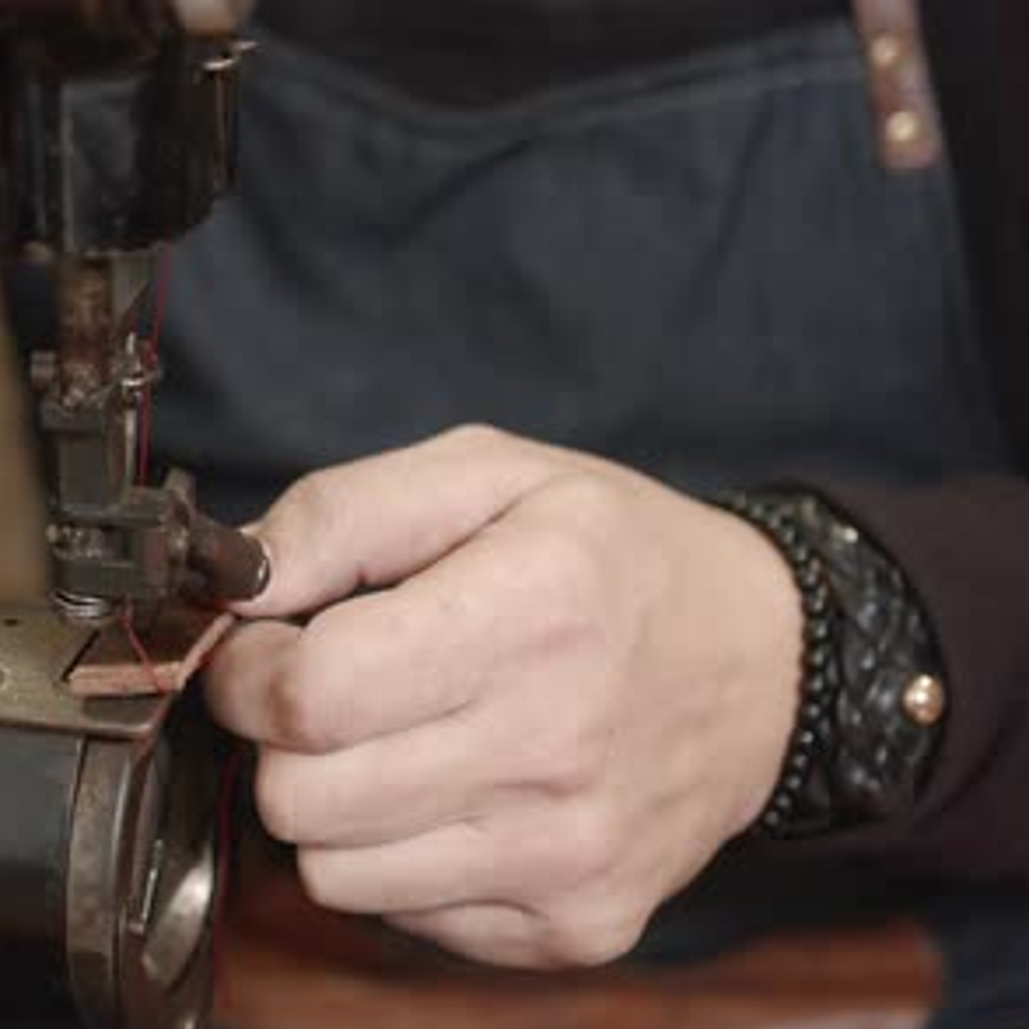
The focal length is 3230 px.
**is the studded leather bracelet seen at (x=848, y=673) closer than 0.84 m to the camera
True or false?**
True

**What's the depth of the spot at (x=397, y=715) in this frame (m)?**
Approximately 0.579 m.

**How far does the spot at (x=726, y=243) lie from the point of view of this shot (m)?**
Close to 0.739 m.

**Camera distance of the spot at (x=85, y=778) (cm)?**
The spot at (x=85, y=778) sits about 56.6 cm away.

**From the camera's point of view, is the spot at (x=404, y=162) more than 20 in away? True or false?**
True

